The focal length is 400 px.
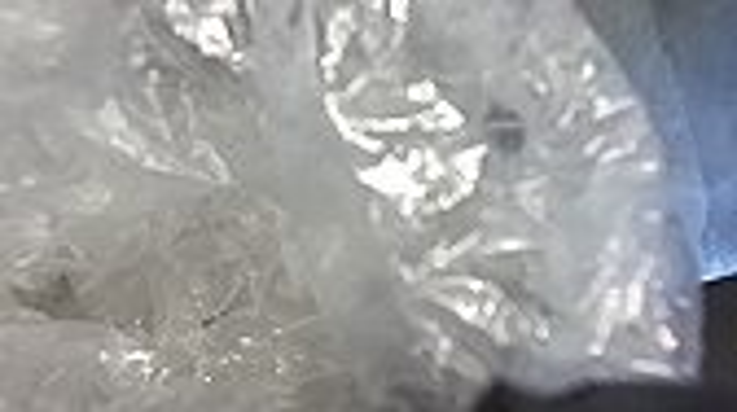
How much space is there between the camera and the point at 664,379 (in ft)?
0.372

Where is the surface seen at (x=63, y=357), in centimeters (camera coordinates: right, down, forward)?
(-13.3, 6.6, 17.4)

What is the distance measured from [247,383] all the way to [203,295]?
4.4 centimetres

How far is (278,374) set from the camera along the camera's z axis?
0.558 ft

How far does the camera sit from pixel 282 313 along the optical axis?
175 mm

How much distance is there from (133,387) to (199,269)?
0.192 feet

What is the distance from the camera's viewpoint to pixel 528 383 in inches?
3.99

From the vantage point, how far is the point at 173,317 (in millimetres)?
184

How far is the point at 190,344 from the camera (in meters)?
0.182

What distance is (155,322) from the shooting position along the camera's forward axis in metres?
0.184

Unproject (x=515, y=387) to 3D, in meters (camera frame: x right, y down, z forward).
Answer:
(0.026, 0.032, 0.070)

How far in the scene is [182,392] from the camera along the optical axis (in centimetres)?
17.7

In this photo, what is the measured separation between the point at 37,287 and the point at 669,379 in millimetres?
242
